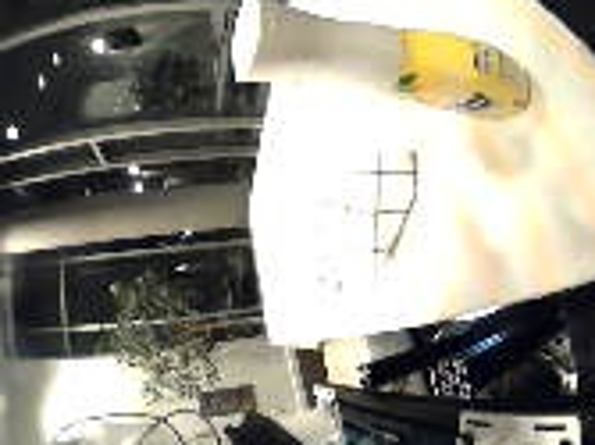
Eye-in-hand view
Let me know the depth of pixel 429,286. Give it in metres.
About 0.35 m from the camera.
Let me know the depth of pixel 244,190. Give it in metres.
About 3.04 m from the camera.
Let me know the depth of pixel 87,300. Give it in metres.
About 2.73 m from the camera.
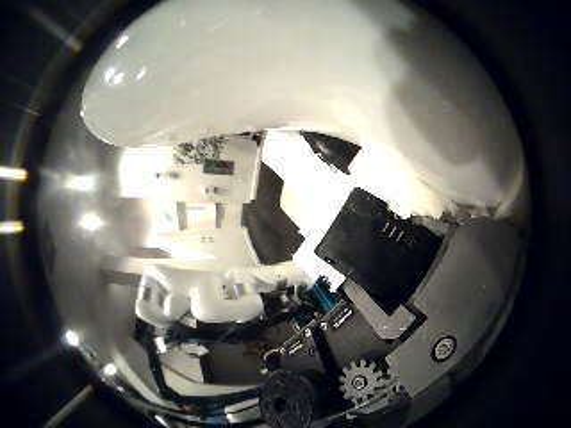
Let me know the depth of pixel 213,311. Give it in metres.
About 0.26 m from the camera.
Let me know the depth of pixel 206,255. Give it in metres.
About 2.71 m from the camera.
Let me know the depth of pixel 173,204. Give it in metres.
About 2.47 m from the camera.
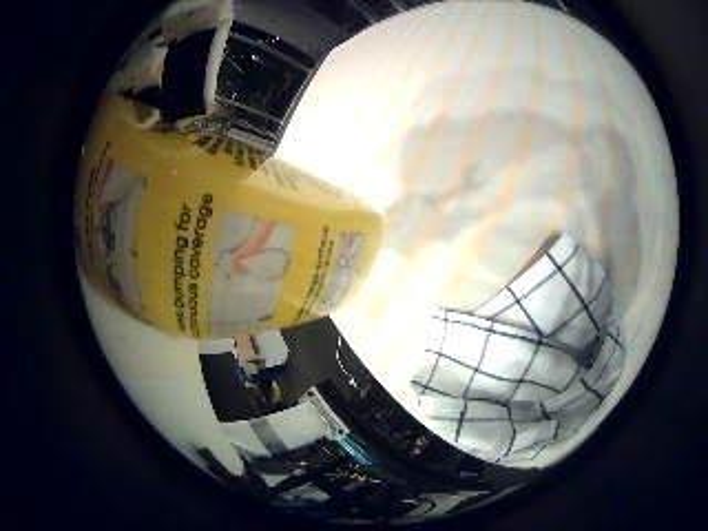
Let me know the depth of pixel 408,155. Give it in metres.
About 0.26 m from the camera.
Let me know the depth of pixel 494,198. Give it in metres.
About 0.17 m from the camera.
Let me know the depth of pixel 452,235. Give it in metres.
About 0.20 m from the camera.
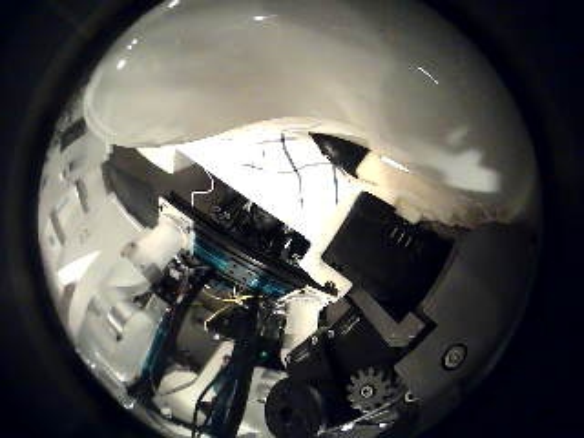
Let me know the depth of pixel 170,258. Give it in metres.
About 0.27 m from the camera.
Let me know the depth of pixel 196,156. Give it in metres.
About 0.27 m from the camera.
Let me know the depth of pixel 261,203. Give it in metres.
About 0.31 m from the camera.
